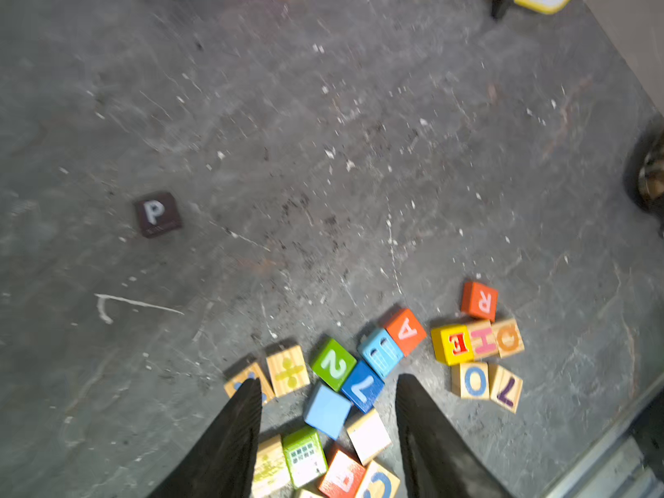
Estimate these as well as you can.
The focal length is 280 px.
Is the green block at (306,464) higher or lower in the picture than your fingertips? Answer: lower
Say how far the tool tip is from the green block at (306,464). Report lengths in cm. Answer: 16.8
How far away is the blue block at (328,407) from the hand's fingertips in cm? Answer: 15.9
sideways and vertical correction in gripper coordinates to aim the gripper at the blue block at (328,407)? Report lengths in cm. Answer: left 0.1, down 13.4
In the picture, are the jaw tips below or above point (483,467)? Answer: above
